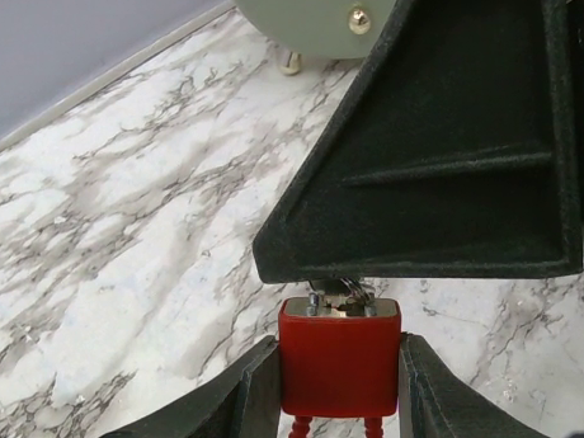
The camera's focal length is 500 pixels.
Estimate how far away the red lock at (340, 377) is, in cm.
14.0
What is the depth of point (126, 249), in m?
0.395
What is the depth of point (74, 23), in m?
0.530
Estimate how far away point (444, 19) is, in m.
0.098
